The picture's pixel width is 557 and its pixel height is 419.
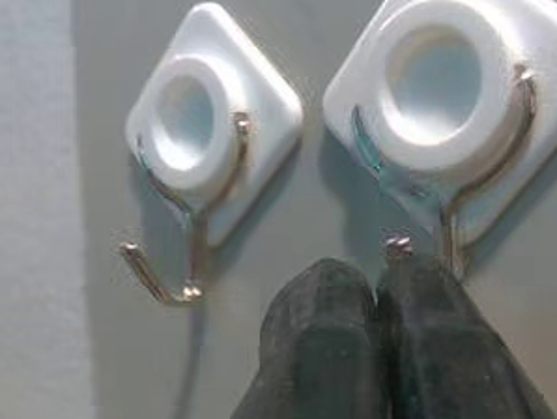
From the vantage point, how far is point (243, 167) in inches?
6.31

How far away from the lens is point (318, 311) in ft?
0.262

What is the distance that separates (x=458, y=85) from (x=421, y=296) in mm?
53

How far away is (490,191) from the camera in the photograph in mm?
124

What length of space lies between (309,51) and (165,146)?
0.041 m

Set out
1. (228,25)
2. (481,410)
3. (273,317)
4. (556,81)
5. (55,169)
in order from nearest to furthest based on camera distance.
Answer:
(481,410)
(273,317)
(556,81)
(228,25)
(55,169)

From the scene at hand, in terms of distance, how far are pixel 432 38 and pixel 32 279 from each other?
134 mm

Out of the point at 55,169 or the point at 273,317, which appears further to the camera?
the point at 55,169

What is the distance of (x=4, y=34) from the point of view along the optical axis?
0.230 meters

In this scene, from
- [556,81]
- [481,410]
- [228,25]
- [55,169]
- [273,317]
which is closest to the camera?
[481,410]

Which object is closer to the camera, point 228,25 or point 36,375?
point 228,25

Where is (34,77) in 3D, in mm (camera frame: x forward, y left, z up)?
(218, 68, 37)

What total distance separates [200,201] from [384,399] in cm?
10.4

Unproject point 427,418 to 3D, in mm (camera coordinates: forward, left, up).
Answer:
(64, -13, -18)

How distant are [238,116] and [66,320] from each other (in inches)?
3.16

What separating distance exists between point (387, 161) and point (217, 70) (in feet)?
0.157

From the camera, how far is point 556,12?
0.385ft

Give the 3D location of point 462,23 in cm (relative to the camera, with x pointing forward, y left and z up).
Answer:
(12.2, -3.0, 3.0)

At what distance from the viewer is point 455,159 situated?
0.123m

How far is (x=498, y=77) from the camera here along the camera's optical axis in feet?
0.386

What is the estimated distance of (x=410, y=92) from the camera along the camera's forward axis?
132 millimetres

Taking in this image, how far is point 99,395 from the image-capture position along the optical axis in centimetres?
19.4
